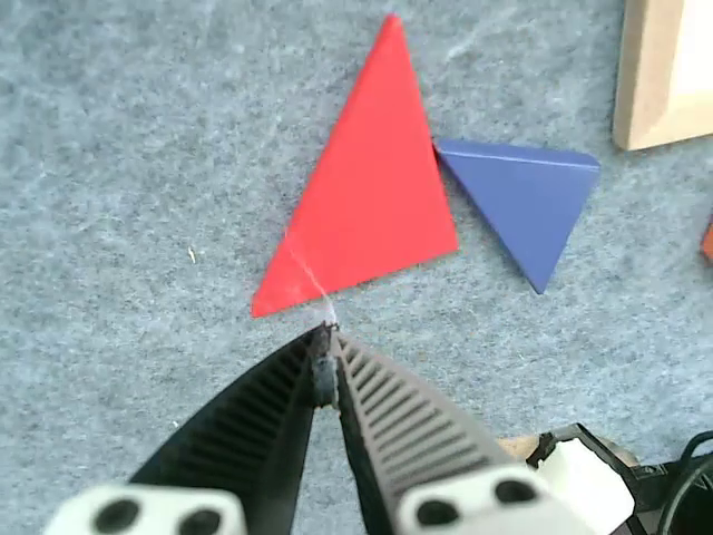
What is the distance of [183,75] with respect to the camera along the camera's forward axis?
0.405 feet

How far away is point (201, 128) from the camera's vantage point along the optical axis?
0.432 ft

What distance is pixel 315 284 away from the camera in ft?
0.52

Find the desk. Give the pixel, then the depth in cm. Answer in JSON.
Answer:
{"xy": [113, 167], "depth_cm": 13.6}

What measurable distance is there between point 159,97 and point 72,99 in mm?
21

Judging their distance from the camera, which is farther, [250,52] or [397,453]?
[250,52]

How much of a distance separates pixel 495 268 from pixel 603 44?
7.2 centimetres

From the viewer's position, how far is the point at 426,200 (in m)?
0.14

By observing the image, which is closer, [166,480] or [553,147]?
[166,480]

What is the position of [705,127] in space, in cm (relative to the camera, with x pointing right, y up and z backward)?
(9.5, 3.8, -13.6)

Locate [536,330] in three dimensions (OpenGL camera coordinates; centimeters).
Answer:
(6.7, -2.3, -18.9)

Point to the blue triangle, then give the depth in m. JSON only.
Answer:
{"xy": [524, 201], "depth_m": 0.144}

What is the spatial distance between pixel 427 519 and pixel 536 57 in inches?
4.43

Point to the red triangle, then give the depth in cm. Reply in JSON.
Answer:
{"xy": [368, 201], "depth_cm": 14.0}

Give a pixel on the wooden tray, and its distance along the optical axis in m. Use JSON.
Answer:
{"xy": [657, 78], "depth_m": 0.127}

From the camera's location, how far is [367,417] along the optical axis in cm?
9.7

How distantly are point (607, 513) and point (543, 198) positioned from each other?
0.527 ft

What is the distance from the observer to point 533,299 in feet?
0.59

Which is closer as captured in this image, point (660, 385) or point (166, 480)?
point (166, 480)

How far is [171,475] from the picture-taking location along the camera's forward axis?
3.18 inches

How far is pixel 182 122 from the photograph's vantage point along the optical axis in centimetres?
13.0
